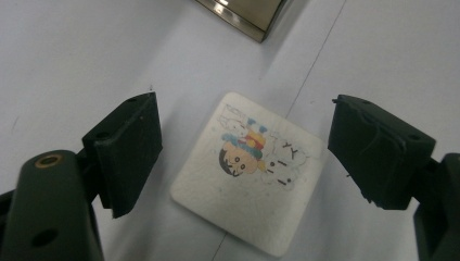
> Please check if the card at pixel [244, 182]'s width goes beyond 10 centimetres.
A. Yes B. No
B
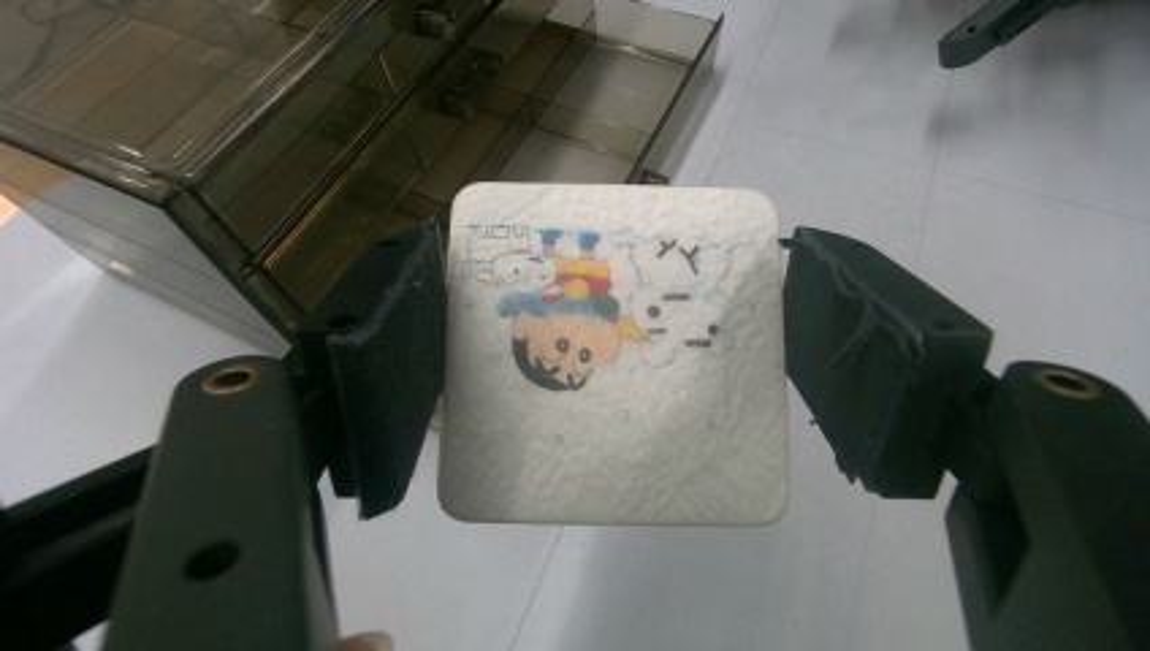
> Please check if the small picture card at pixel [617, 389]'s width goes beyond 7.7 centimetres.
A. No B. Yes
A
